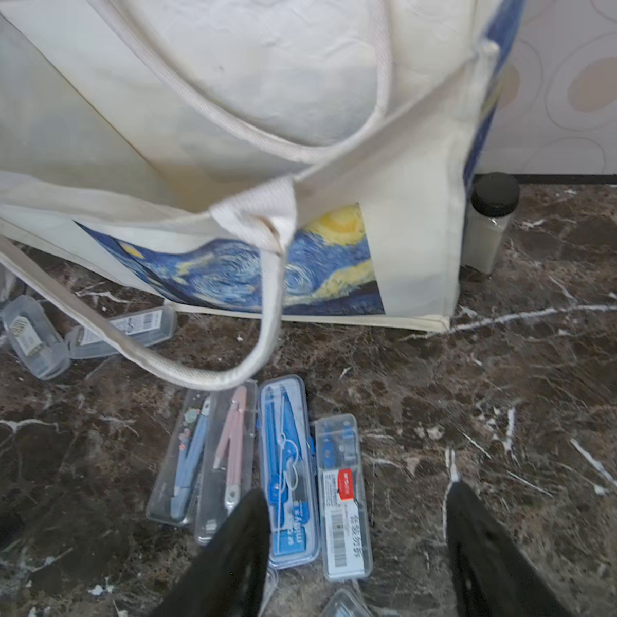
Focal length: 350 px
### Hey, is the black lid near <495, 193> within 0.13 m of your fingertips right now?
nope

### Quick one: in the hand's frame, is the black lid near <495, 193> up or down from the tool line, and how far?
up 0.032 m

